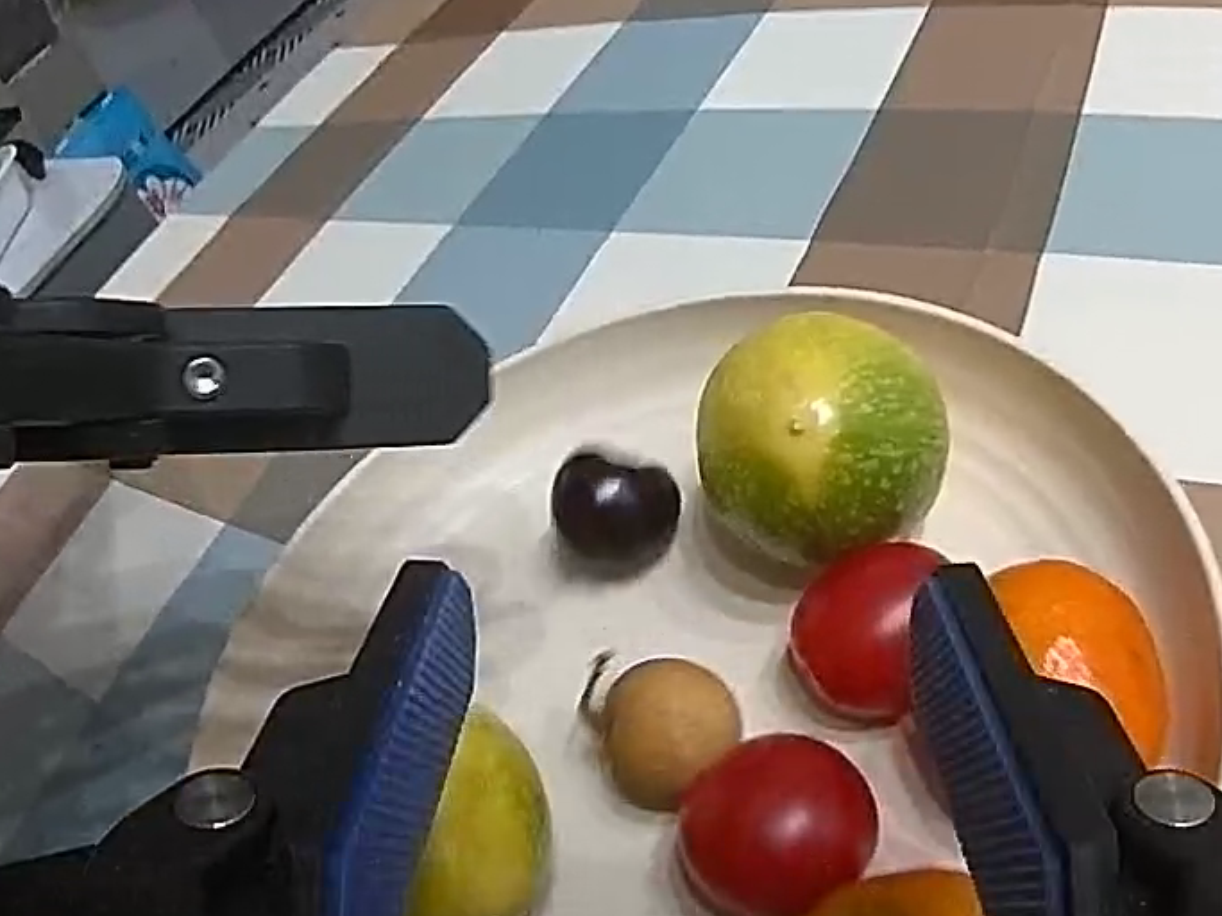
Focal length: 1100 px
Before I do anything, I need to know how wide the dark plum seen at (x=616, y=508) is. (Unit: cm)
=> Approximately 2.6 cm.
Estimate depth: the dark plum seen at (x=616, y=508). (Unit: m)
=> Depth: 0.212 m.
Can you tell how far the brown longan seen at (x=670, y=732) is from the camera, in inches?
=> Somewhere near 6.6 in.
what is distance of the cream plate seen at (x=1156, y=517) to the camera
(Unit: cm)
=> The cream plate seen at (x=1156, y=517) sits about 16.7 cm away.
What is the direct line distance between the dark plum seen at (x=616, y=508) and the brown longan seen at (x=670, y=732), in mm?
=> It comes to 54 mm.
